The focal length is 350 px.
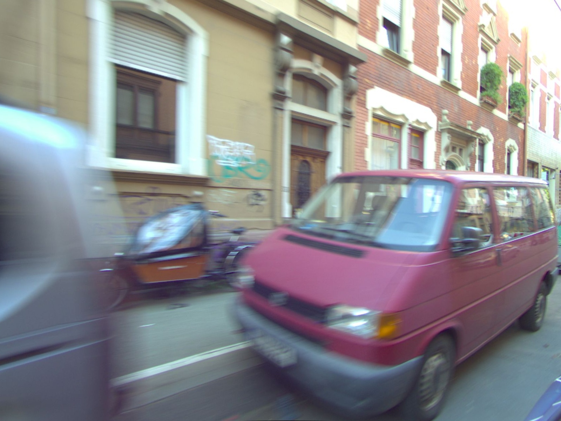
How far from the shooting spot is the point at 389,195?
4.41 m

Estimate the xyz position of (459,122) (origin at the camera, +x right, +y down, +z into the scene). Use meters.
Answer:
(5.47, -2.59, 10.51)

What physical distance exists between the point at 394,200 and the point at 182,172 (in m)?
3.10

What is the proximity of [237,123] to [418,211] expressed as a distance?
11.1 feet

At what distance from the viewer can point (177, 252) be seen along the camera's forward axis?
454 cm

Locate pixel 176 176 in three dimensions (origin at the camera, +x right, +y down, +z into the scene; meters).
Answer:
(-1.54, -0.49, 5.17)

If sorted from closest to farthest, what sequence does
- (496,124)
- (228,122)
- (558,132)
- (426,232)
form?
(426,232), (228,122), (496,124), (558,132)

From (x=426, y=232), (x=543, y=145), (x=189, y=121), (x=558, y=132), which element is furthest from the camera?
(x=558, y=132)

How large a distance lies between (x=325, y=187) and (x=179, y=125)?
2838 millimetres

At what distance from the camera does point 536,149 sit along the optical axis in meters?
17.0

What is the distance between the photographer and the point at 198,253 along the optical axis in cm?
469

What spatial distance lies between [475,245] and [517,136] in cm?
1455

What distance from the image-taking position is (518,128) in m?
15.2

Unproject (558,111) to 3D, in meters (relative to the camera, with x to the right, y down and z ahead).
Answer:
(15.87, -5.48, 19.61)

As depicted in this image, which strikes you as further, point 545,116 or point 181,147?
point 545,116

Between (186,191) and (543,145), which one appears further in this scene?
(543,145)

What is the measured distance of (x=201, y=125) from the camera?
5482mm

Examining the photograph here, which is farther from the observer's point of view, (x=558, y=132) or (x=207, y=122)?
(x=558, y=132)

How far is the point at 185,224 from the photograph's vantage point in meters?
5.21

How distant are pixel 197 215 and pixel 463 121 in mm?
10316

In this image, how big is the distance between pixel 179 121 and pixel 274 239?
3.17 m

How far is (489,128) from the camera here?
13040mm

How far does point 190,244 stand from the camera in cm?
518
